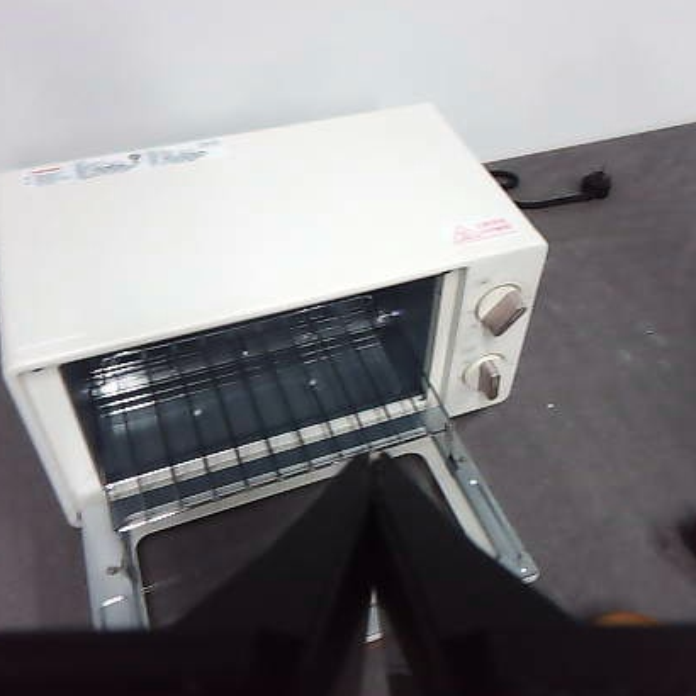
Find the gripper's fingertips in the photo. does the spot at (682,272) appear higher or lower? In the photo, the spot at (682,272) appears higher than the gripper's fingertips.
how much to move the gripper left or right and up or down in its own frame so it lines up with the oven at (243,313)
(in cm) Go 8.1 cm left and 9.1 cm down.
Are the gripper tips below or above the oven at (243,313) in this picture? The gripper tips appear below the oven at (243,313) in the picture.
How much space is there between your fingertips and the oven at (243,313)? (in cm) Looks like 36.7 cm.
